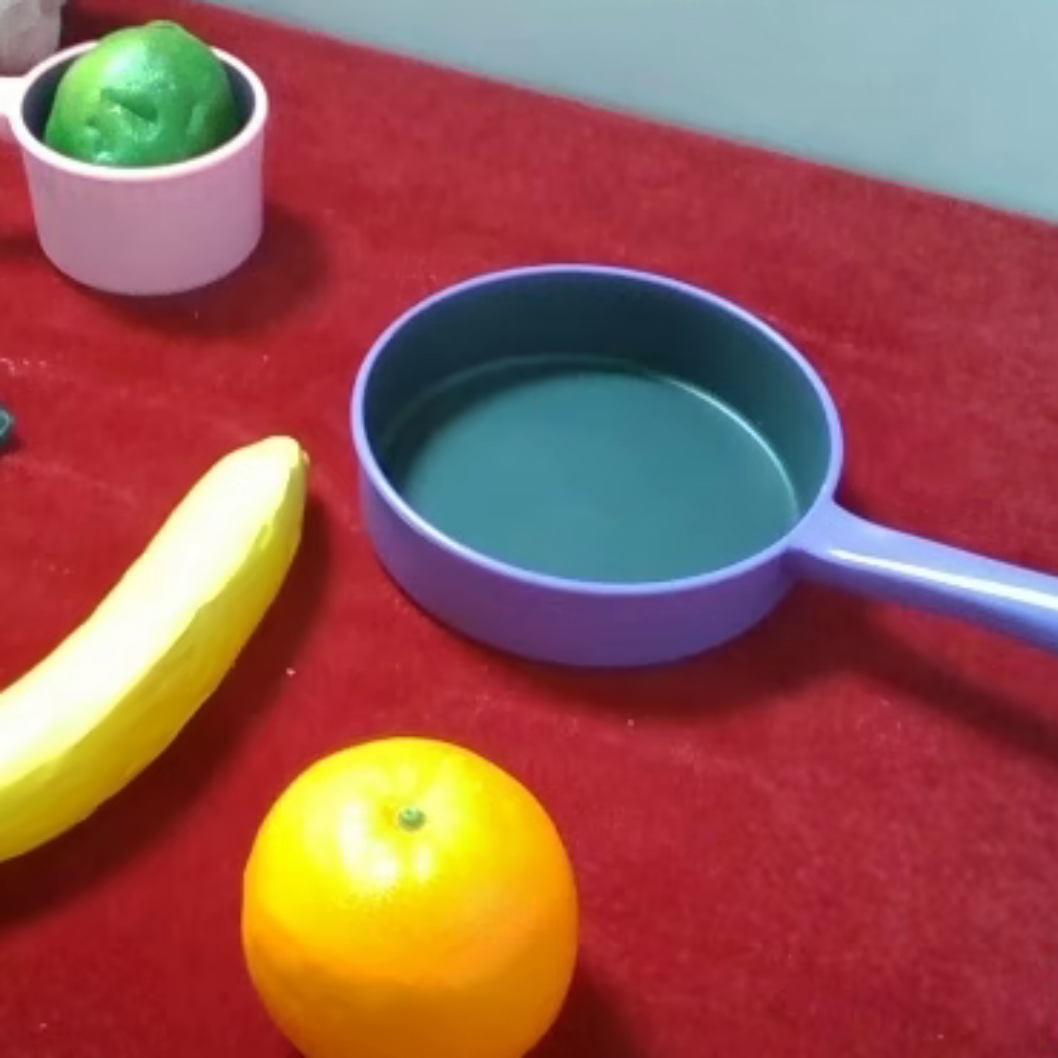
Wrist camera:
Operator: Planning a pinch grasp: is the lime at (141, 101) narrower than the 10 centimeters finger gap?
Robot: Yes
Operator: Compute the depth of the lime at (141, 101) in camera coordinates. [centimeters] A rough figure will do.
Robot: Depth: 58 centimeters.
